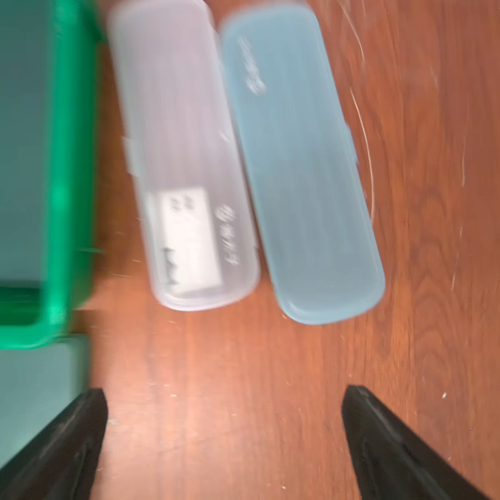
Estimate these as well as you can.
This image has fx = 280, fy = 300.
In this photo, the way the pale blue pencil case @ [298, 164] must go, left or right, to reach the frosted white pencil case @ [181, 151] is left.
The vertical direction in the image that takes the gripper away from the frosted white pencil case @ [181, 151] is down.
